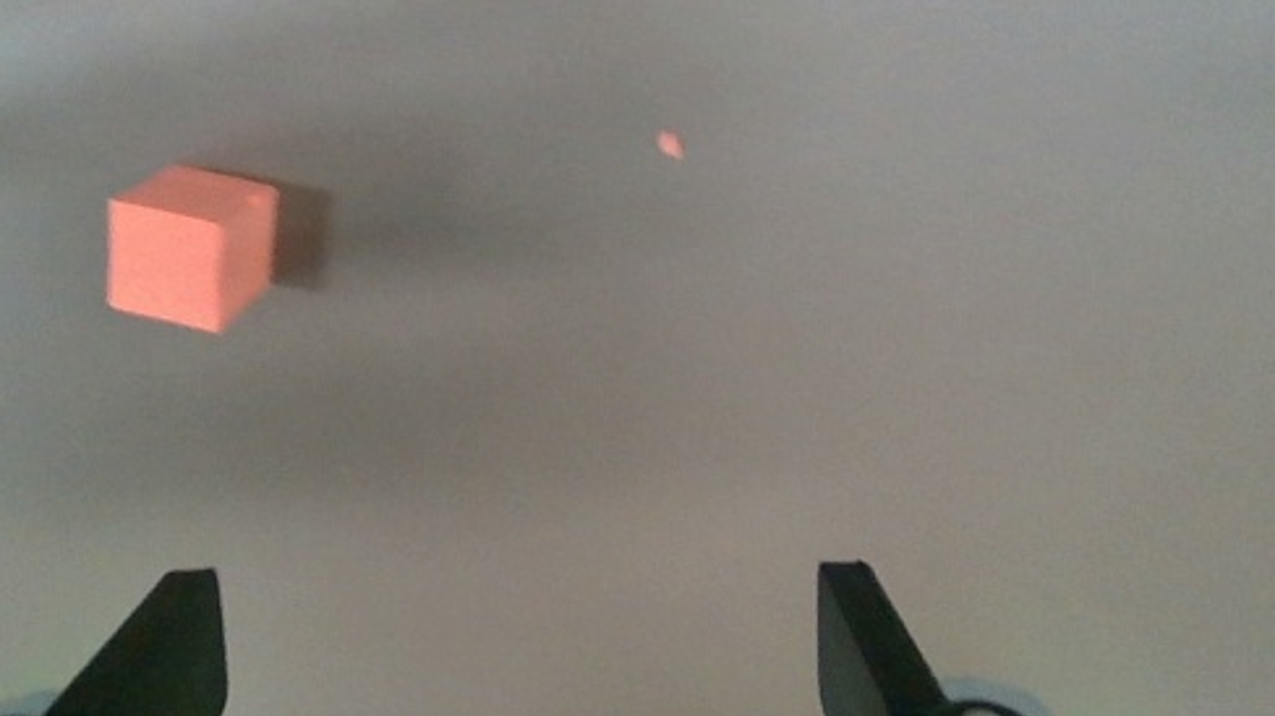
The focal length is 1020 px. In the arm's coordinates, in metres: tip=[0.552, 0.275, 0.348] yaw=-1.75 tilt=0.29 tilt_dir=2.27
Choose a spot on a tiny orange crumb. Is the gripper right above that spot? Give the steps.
Tiny orange crumb: pixel (670, 145)
Going straight down, the gripper lands at: (696, 92)
Error right in the image ≈ -0.011 m
Error up in the image ≈ -0.026 m
Image right, in the arm's axes = (cos(yaw), sin(yaw)) = (cos(-1.75), sin(-1.75)) = (-0.178, -0.984)
Image up, in the arm's axes = (-sin(yaw), cos(yaw)) = (0.984, -0.178)
Move = error right * image right + error up * image up = -0.011 * (-0.178, -0.984) + (-0.026) * (0.984, -0.178) = (-0.024, 0.015) m
Goal = tip + move = (0.552, 0.275) + (-0.024, 0.015) = (0.528, 0.290) m
Length of the move = sqrt((-0.024)^2 + 0.015^2) = 0.028 m
Lined up (within 0.02 m)? 0.028 >= 0.02, so no
